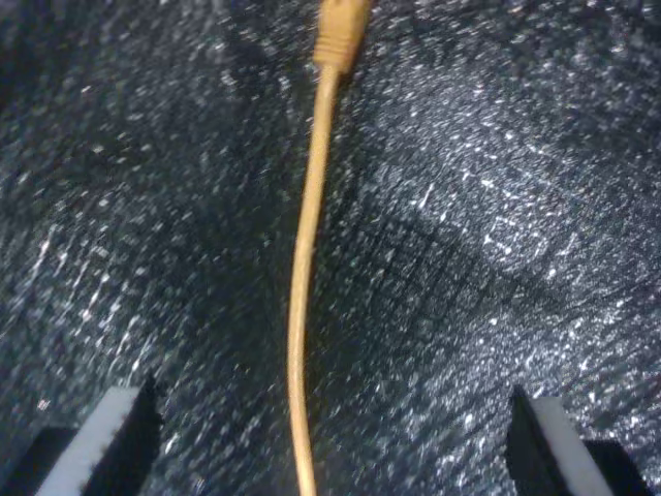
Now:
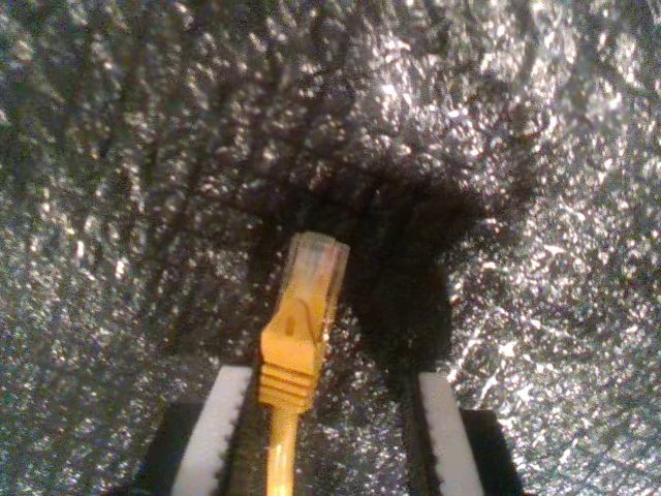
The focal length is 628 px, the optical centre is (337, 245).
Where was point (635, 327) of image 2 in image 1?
[579, 52]
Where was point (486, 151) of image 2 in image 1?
out of view
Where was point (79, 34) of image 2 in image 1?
out of view
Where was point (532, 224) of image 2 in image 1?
out of view
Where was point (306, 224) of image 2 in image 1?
out of view
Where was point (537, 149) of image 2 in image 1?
out of view
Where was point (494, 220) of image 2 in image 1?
out of view
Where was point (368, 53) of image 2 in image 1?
out of view
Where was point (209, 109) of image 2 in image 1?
out of view
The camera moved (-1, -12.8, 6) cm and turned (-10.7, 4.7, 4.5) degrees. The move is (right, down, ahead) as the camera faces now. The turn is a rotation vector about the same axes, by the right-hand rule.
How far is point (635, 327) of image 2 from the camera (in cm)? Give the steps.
Match in image 1: (579, 52)
Lens distortion: small
With the camera's turn undone = (579, 52) rotated by (10.7, -4.7, -4.5) degrees = (517, -96)
Parallax in y = -96 - 327 = -423 px
Pixels from centre = -96 - 245 = -341 px
Depth = (focal length × move down - pixels from centre × move ahead) / parallax = (628 × (-12.8) - (-341) × 6) / (-423) = (-8038.4 - (-2046)) / (-423) = -5992.4 / (-423) = 14.2 cm
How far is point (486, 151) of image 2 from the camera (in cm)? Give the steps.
Match in image 1: out of view, so can't triangulate
Estimated depth ≈ 12.8 cm
